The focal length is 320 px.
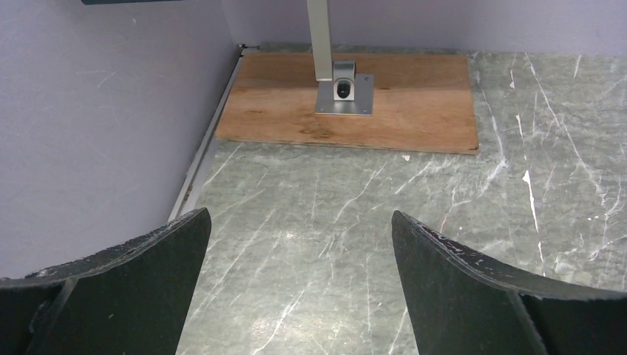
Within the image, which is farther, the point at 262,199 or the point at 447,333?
the point at 262,199

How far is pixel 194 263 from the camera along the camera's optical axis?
131 mm

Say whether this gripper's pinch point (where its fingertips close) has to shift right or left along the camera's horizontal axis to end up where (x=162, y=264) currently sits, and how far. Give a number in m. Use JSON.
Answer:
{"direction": "left", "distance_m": 0.043}

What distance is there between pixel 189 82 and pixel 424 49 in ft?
1.510

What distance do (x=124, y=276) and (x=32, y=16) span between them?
0.364m

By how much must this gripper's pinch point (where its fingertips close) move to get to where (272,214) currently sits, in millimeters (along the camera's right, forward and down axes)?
(-55, 340, 35)

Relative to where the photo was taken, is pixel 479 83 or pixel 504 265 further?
pixel 479 83

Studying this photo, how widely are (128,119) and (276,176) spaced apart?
22.7 centimetres

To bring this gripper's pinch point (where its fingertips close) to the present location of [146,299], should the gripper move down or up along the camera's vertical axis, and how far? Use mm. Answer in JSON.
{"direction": "down", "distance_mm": 18}

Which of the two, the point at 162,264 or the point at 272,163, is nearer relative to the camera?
the point at 162,264

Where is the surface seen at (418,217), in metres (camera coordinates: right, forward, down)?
(0.153, 0.462, 0.055)

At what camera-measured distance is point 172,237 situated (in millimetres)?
111

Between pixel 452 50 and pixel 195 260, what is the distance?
0.664 m

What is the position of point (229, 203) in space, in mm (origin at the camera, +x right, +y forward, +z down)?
(-132, 507, 37)

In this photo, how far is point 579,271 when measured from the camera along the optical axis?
0.403 meters

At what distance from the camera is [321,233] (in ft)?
1.526

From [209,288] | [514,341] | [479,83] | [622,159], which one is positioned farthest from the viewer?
[479,83]

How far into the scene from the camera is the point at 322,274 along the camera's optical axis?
0.435m

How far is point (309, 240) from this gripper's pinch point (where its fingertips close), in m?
0.320

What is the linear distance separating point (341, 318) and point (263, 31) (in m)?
0.595

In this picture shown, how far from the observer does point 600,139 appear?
0.495 metres

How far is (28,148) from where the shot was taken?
31.5 centimetres

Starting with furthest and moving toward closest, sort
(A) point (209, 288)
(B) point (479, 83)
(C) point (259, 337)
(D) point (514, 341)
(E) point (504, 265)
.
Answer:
(B) point (479, 83)
(A) point (209, 288)
(C) point (259, 337)
(E) point (504, 265)
(D) point (514, 341)

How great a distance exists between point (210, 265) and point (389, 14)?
54.6cm

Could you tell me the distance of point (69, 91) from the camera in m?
0.351

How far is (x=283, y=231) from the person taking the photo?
472mm

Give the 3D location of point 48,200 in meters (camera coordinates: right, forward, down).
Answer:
(-0.286, 0.342, 0.023)
